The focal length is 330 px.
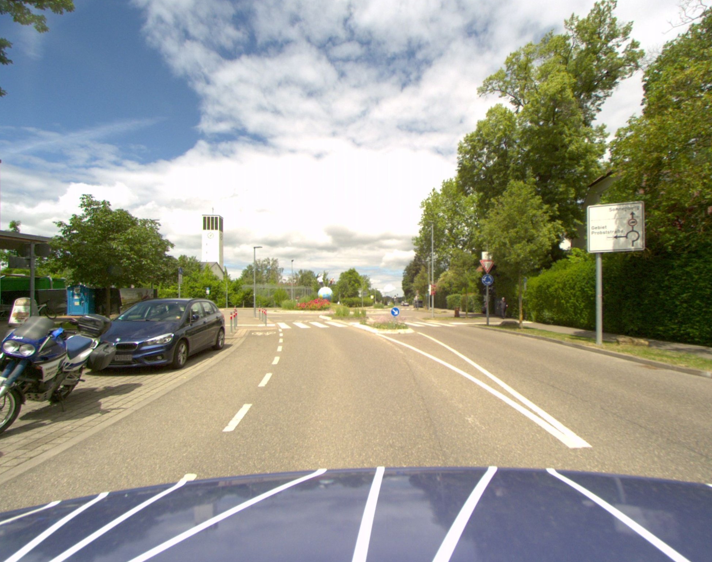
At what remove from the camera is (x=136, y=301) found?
2607 centimetres

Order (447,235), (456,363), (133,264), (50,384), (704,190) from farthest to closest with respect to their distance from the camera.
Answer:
(447,235)
(133,264)
(704,190)
(456,363)
(50,384)

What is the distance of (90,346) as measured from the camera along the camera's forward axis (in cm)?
560

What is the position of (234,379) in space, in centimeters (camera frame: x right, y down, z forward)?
(-252, 210, 710)

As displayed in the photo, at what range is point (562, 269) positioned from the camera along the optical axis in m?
19.5

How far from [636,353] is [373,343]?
7960mm

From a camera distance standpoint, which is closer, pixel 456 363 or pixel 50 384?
pixel 50 384

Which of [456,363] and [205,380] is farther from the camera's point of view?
[456,363]

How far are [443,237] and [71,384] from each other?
61.9 m

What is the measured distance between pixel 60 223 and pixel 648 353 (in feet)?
83.1

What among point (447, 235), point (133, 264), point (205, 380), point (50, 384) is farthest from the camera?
point (447, 235)

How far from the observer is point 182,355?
7832mm

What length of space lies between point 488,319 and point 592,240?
15274mm

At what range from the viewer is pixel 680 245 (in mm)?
11056

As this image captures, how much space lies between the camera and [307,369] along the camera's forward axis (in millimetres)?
7852

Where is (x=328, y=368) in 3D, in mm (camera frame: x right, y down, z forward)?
(-621, 2103, 7869)

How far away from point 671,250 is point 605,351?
4.67 metres

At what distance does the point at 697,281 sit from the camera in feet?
32.7

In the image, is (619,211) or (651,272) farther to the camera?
(651,272)

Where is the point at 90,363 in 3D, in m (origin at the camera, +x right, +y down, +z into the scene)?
(-3.93, 1.26, 5.22)

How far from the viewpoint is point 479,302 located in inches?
1479

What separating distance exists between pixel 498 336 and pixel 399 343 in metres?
5.14

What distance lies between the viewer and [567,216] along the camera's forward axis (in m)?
23.8
